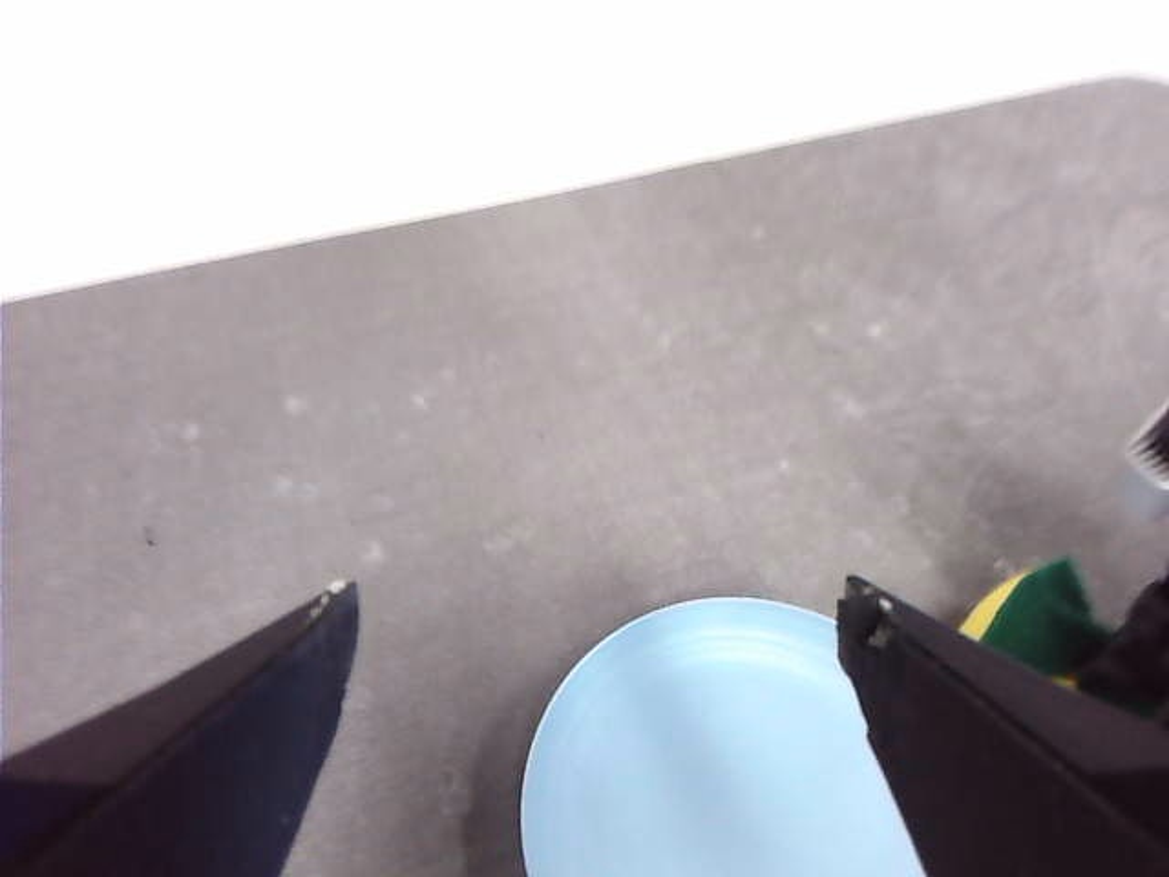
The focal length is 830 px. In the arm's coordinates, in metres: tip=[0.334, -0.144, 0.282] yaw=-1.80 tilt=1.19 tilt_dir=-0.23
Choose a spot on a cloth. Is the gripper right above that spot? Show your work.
Cloth: pixel (1038, 618)
Where the gripper would land: below the image
Offset right in the image: about 0.197 m
Offset up in the image: about 0.142 m
Image right, in the arm's axes = (cos(yaw), sin(yaw)) = (cos(-1.80), sin(-1.80)) = (-0.227, -0.974)
Image up, in the arm's axes = (-sin(yaw), cos(yaw)) = (0.974, -0.227)
Move = offset right * image right + offset up * image up = 0.197 * (-0.227, -0.974) + 0.142 * (0.974, -0.227) = (0.094, -0.224) m
Target = tip + move = (0.334, -0.144) + (0.094, -0.224) = (0.428, -0.368) m
Distance to move = sqrt(0.094^2 + (-0.224)^2) = 0.243 m
Lined up (within 0.02 m)? 0.243 >= 0.02, so no
